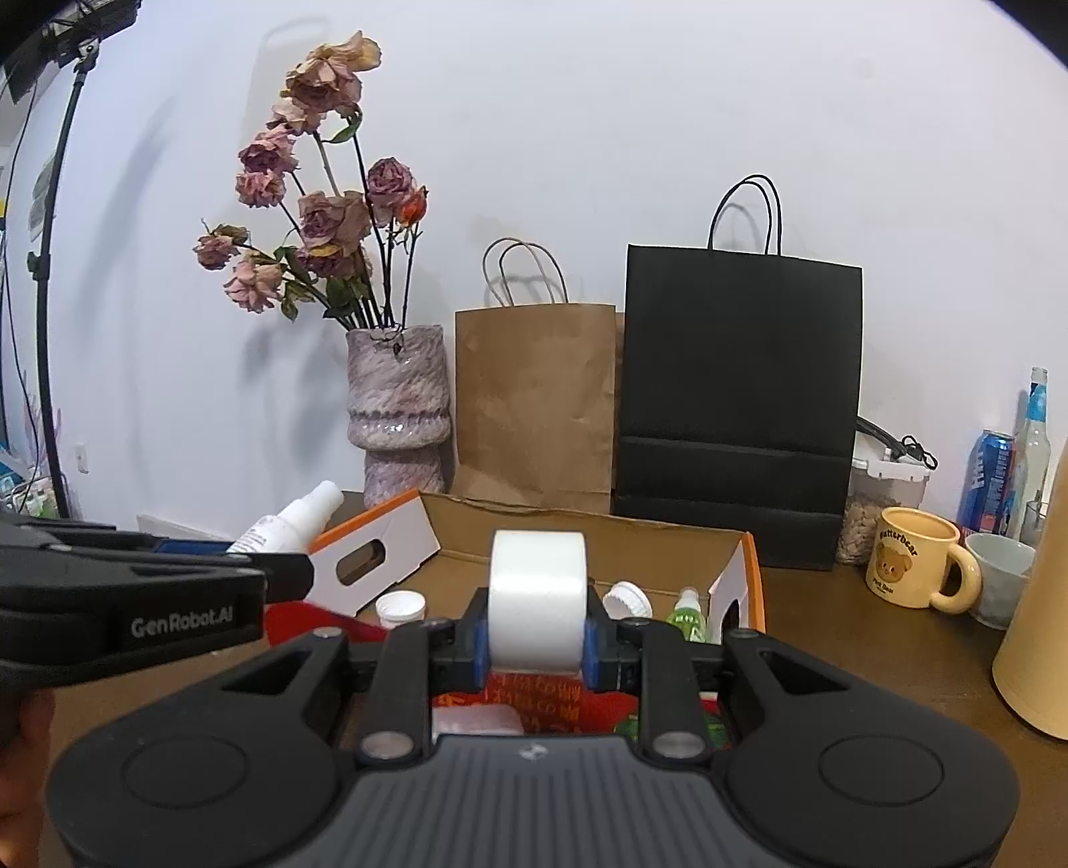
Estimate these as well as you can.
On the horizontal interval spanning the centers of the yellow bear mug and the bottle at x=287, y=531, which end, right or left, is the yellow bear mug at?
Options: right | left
right
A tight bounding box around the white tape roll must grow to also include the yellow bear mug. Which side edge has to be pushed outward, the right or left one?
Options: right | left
right
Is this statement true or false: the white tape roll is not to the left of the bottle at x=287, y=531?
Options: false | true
true
